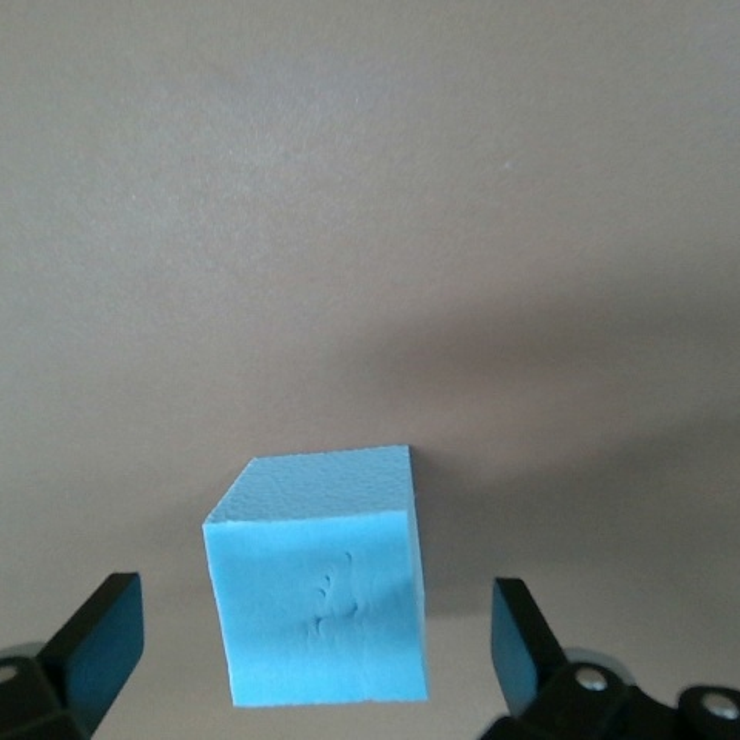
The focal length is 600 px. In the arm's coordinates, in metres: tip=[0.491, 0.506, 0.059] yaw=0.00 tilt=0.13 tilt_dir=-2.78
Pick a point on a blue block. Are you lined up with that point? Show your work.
Blue block: at (312, 538)
Going straight down, the gripper lands at: (323, 585)
Offset right in the image ≈ -0.003 m
Offset up in the image ≈ 0.014 m
Image right, in the arm's axes = (cos(yaw), sin(yaw)) = (cos(0.00), sin(0.00)) = (1.000, 0.000)
Image up, in the arm's axes = (-sin(yaw), cos(yaw)) = (0.000, 1.000)
Move = offset right × image right + offset up × image up = -0.003 × (1.000, 0.000) + 0.014 × (0.000, 1.000) = (-0.003, 0.014) m
New position = tip + move = (0.491, 0.506) + (-0.003, 0.014) = (0.488, 0.520) m
Length of the move = √((-0.003)² + 0.014²) = 0.014 m
Lined up (within 0.02 m)? 0.014 < 0.02, so yes
